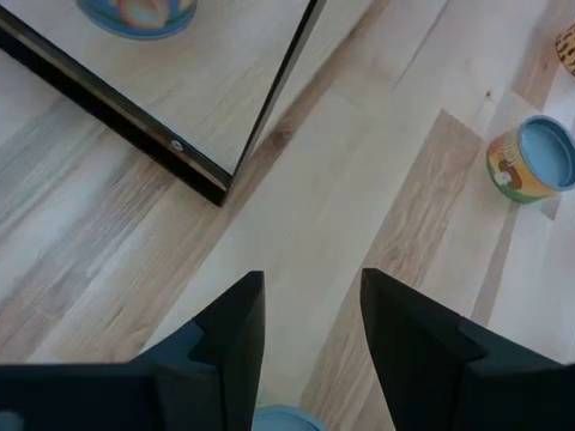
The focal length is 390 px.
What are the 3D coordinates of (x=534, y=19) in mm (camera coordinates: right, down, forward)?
(260, -206, 414)

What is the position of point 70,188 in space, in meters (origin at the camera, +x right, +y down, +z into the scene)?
(-0.125, -0.016, 0.219)

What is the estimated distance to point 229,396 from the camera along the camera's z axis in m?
0.06

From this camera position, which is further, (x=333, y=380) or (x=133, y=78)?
(x=333, y=380)

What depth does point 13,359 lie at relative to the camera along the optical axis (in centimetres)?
18.7

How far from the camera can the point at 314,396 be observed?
228mm

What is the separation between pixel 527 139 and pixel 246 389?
0.32 m

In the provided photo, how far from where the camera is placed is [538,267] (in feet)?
1.03

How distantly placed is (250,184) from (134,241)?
3.17 inches

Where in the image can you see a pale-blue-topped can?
[285,420]

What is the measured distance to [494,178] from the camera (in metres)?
0.32

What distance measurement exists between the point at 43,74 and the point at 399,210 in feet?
0.82

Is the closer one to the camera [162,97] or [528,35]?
[162,97]

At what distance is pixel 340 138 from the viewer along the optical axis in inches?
11.40

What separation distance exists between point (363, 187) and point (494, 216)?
117mm

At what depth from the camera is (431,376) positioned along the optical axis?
0.07 metres

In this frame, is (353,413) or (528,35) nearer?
(353,413)

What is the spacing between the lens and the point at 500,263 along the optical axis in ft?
0.99
